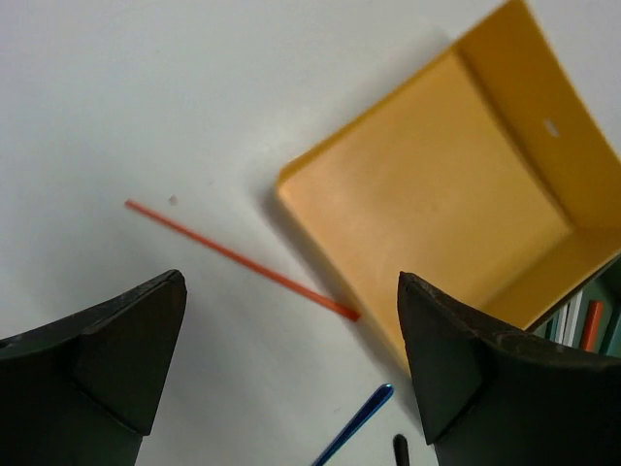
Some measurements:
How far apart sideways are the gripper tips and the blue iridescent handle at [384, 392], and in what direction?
Around 6.9cm to the right.
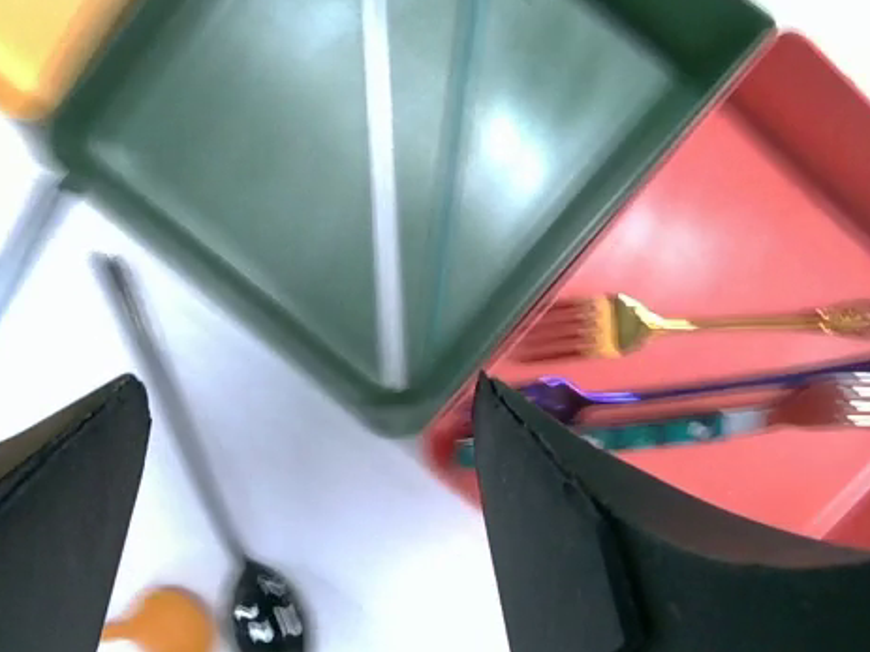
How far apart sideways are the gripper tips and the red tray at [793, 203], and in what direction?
Around 19.9cm to the right.
